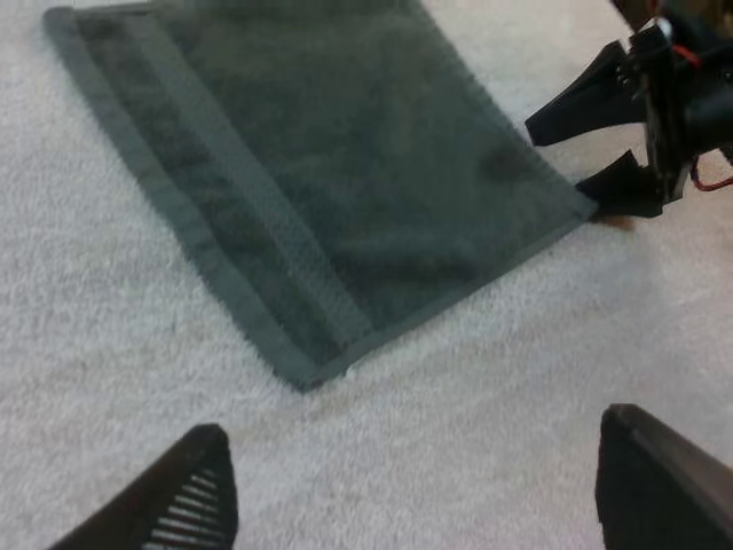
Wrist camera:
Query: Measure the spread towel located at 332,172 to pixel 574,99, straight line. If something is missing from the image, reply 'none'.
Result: Straight line: 17.5 cm.
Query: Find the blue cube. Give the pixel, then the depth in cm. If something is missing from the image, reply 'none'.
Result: none
